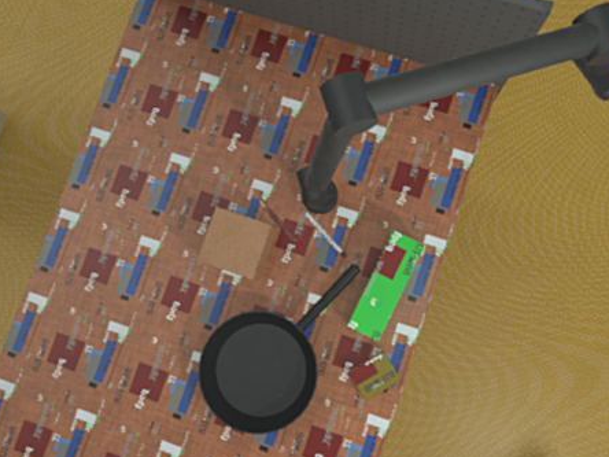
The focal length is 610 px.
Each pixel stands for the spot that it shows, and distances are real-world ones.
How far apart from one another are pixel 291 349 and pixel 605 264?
1.367m

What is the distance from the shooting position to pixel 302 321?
1.217 m

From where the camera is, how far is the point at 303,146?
1311 millimetres

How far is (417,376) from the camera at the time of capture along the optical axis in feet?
6.923

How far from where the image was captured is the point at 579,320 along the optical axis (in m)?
2.084

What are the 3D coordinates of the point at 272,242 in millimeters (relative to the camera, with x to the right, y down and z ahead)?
(-67, 29, 1282)

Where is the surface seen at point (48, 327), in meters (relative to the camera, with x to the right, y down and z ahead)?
(-0.543, 0.210, 1.312)

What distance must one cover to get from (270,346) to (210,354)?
123 millimetres

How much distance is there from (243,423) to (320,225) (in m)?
0.426

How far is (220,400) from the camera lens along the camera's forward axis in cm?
124.2

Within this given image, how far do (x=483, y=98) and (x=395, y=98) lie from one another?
598 millimetres

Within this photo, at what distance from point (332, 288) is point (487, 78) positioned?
55.0 cm

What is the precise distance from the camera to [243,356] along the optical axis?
4.139 feet

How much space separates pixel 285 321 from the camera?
1229 mm

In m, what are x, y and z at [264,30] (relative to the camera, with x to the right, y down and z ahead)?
(-0.089, -0.435, 1.352)

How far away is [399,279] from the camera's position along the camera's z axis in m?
1.191

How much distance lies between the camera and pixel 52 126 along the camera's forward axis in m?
2.353
